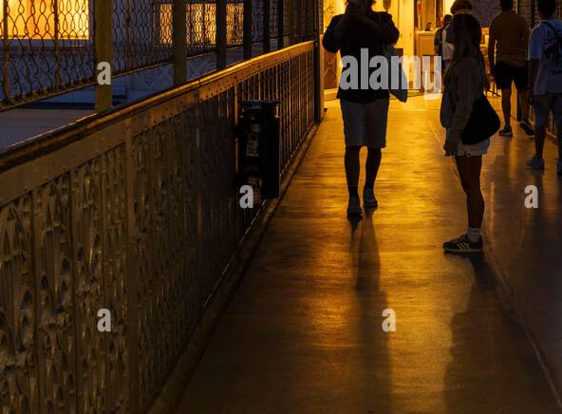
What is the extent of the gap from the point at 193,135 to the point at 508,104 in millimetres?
11077

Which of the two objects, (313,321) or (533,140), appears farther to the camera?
(533,140)

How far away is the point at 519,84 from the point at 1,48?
11.8m

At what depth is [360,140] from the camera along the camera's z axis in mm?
9990

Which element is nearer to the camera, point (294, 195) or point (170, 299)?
point (170, 299)

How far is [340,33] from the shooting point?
9.90m

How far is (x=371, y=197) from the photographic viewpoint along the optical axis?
34.9 feet

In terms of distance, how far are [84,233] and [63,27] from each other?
4.93 feet

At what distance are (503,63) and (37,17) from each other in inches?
439

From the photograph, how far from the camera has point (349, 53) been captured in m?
9.86

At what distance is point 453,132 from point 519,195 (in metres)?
3.19

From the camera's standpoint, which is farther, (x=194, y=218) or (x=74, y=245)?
(x=194, y=218)

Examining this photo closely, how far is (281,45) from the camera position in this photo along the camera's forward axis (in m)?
14.8

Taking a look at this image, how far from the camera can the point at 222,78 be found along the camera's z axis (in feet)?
24.8

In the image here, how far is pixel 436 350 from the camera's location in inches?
243

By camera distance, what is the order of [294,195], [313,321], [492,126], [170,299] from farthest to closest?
[294,195], [492,126], [313,321], [170,299]

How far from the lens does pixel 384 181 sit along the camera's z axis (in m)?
12.4

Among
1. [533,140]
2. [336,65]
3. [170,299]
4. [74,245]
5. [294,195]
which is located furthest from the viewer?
[336,65]

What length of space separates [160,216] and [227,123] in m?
2.49

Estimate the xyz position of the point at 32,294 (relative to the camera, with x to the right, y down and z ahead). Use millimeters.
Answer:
(-607, 214, 3420)

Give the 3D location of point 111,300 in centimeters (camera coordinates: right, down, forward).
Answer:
(-54, 29, 441)

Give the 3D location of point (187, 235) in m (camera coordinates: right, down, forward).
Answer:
(-0.42, 0.13, 6.18)

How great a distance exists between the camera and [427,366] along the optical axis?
19.4ft
